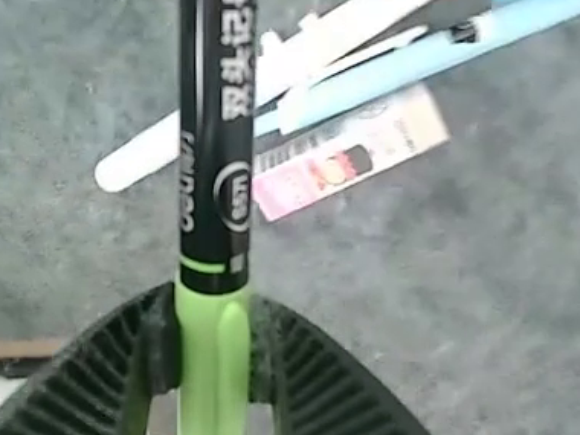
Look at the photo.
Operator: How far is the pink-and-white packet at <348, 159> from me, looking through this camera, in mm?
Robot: 208 millimeters
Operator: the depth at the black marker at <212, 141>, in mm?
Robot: 104 millimeters
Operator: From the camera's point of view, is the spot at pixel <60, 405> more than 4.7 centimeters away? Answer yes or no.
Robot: yes
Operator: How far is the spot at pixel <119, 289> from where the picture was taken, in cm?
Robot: 23 centimeters
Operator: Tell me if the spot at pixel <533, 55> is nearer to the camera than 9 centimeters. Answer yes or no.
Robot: no
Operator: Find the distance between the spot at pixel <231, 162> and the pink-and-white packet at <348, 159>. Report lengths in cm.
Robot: 11 centimeters
